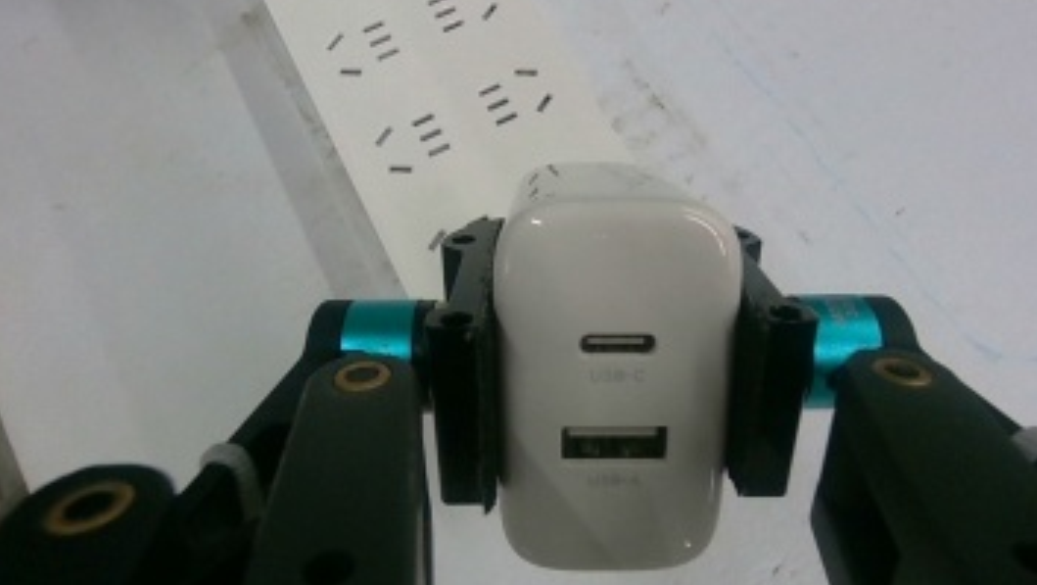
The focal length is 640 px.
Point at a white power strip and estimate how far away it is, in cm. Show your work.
Position in the image: (453, 98)
Edges: (329, 134), (547, 25)
Apparent size = √((547 − 329)² + (134 − 25)²) = 244 px
True size ≈ 8.4 cm
Distance from the camera = focal length × true size ÷ apparent size = 640 × 8.4 ÷ 244 = 22.0 cm
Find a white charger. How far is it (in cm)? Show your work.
Position in the image: (618, 257)
Edges: (503, 367), (730, 367)
Apparent size = 730 − 503 = 227 px
True size ≈ 3.3 cm
Distance from the camera = focal length × true size ÷ apparent size = 640 × 3.3 ÷ 227 = 9.3 cm
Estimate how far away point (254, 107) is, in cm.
24.6
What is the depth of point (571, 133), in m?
0.21
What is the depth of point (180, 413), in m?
0.22
